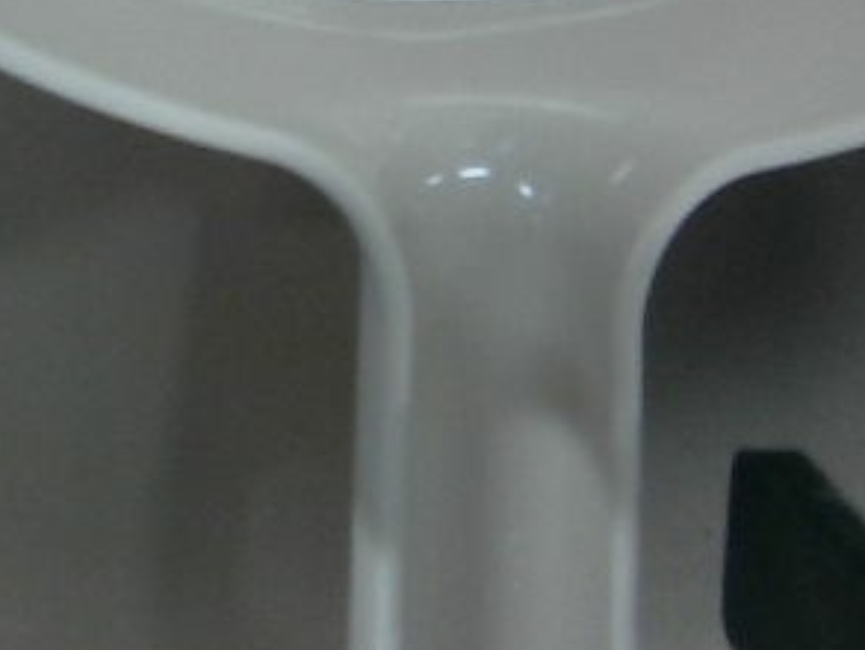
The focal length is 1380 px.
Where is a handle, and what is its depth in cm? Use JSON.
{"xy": [512, 223], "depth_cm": 16.9}
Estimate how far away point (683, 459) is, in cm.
23.5
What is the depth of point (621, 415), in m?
0.163
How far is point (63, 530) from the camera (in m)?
0.227
